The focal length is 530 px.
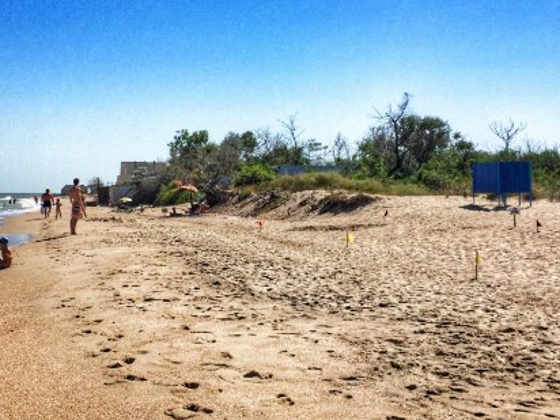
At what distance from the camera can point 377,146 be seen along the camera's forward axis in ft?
162

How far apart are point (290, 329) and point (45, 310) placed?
3.67 meters

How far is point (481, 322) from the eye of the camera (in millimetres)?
6546

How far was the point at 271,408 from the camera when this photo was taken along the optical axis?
399 centimetres

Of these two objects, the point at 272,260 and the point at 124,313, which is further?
the point at 272,260

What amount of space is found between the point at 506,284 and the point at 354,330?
3971mm

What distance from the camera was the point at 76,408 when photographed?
386cm

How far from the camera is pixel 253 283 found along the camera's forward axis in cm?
860

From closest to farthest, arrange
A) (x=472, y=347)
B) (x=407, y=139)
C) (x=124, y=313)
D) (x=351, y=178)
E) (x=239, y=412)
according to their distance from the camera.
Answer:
(x=239, y=412)
(x=472, y=347)
(x=124, y=313)
(x=351, y=178)
(x=407, y=139)

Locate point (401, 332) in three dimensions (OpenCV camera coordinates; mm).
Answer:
(1318, 1354, 6050)

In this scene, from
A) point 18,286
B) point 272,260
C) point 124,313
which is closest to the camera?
point 124,313

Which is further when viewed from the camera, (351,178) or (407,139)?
(407,139)

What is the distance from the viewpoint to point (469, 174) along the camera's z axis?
112ft

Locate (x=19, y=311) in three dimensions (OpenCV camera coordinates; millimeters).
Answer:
(-3825, 1505, 7282)

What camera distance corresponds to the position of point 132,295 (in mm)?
7664

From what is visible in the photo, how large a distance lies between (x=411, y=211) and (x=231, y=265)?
37.4 ft

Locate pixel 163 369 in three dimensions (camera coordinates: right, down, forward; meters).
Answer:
(-1.07, 1.46, 4.72)

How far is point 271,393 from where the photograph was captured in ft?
14.0

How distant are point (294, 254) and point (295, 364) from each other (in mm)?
7517

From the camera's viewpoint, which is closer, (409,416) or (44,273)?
(409,416)

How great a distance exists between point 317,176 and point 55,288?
22988 mm

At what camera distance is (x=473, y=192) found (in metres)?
21.8

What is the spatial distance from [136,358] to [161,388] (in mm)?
825
